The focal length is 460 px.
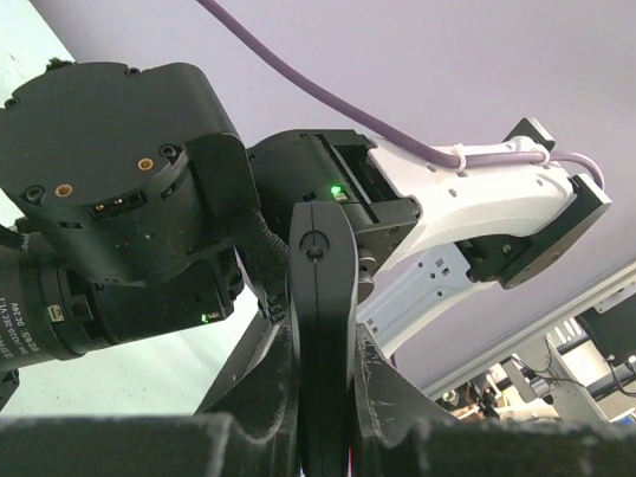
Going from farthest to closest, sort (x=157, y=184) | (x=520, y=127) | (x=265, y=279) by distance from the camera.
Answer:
1. (x=520, y=127)
2. (x=265, y=279)
3. (x=157, y=184)

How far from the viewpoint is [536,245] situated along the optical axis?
36.3cm

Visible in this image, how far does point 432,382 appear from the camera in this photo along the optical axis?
0.865 metres

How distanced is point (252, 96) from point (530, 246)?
59.1 centimetres

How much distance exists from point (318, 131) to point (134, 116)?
107mm

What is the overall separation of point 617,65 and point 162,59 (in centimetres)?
77.7

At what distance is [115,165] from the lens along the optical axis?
0.428 feet

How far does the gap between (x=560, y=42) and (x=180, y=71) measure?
814 mm

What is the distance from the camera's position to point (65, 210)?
12.5 centimetres

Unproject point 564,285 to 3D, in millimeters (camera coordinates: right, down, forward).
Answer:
(461, 88, 839)

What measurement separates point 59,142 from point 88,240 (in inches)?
1.12

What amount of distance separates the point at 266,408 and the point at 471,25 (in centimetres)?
83.5

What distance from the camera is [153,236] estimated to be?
14.8cm

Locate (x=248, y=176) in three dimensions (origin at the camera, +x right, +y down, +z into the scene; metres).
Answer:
(-0.024, -0.021, 0.163)

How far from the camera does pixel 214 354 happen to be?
58.2 centimetres

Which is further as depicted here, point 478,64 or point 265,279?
point 478,64

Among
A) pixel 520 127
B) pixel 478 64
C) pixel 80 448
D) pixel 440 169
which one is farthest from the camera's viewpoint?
pixel 478 64

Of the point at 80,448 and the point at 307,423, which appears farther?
the point at 307,423

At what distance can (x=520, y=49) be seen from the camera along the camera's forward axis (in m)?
0.774

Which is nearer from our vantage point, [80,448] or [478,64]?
[80,448]

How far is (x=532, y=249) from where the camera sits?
0.366 metres

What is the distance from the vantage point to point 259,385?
0.093 meters

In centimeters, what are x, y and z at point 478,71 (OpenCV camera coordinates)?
(27.3, -28.3, 78.5)
